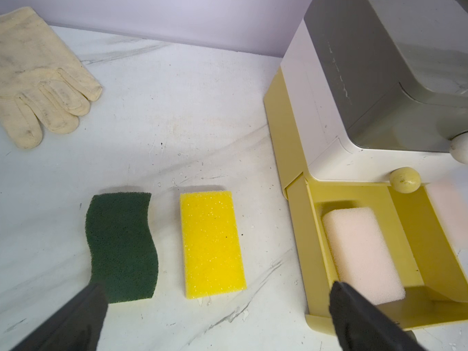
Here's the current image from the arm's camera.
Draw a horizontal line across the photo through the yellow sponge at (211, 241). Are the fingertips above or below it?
Below
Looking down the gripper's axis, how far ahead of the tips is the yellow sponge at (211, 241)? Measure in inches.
About 5.8 inches
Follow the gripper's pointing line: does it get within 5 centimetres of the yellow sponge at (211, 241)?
No
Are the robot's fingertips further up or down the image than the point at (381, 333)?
Up
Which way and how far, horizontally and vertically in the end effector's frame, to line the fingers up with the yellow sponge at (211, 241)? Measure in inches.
Left: 0.5 inches, down: 4.6 inches
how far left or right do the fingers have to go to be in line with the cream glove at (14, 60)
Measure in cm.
Left: 31.0 centimetres
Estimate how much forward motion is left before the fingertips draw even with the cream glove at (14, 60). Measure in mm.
About 314 millimetres
